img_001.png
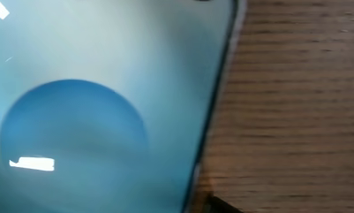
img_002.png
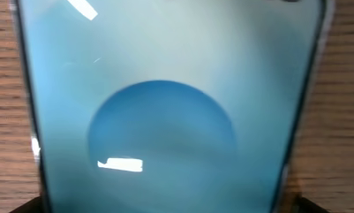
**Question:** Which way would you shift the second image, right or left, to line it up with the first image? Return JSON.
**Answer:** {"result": "left"}

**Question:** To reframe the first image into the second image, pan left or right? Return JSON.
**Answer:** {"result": "left"}

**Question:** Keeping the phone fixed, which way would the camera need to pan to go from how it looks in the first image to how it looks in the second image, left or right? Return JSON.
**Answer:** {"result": "left"}

